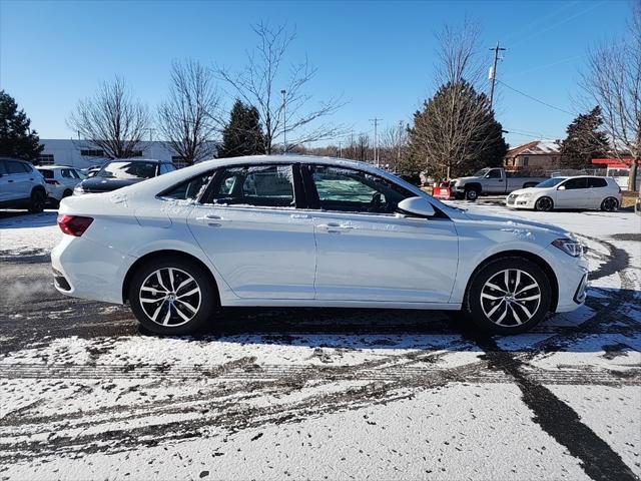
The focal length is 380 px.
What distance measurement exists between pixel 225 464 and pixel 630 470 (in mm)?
2120

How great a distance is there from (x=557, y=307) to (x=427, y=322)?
1.19 meters

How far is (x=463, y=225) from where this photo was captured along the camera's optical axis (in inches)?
134

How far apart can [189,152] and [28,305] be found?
20123 millimetres

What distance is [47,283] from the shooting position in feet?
16.7

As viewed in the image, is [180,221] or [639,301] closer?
[180,221]

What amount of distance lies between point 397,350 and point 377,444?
1.18 m

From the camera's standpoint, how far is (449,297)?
346cm

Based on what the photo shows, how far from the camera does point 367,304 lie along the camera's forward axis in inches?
136

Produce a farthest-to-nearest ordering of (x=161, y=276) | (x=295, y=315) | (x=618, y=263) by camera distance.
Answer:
1. (x=618, y=263)
2. (x=295, y=315)
3. (x=161, y=276)

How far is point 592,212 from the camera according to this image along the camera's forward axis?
49.9ft

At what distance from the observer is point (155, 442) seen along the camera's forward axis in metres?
2.13

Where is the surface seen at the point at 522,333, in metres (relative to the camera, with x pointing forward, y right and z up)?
(3.60, 1.91, -0.88)

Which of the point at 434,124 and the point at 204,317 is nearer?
the point at 204,317

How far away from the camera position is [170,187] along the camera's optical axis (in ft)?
11.3

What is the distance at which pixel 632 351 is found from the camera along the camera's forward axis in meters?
3.31

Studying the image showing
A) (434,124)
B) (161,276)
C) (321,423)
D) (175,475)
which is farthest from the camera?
(434,124)

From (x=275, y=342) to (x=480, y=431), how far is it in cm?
175

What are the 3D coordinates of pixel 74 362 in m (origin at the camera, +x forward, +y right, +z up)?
(2.99, -1.94, -0.96)

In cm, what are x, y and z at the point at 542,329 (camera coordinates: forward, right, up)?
(374, 218, -87)

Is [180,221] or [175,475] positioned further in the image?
[180,221]

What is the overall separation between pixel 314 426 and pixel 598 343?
9.24 feet

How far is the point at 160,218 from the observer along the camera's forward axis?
10.9ft
